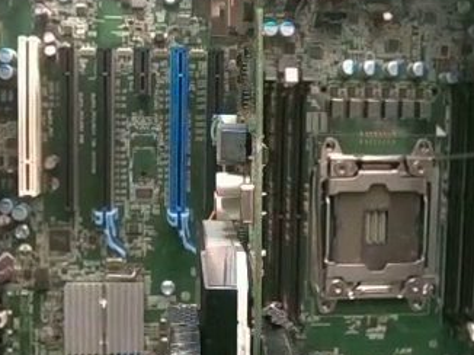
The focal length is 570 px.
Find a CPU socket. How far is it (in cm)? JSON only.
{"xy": [374, 202], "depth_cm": 33.2}
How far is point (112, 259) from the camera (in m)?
0.323
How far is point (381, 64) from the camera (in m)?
0.328
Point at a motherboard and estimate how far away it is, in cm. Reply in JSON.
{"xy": [378, 82], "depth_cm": 33.0}
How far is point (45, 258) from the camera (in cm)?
32.3
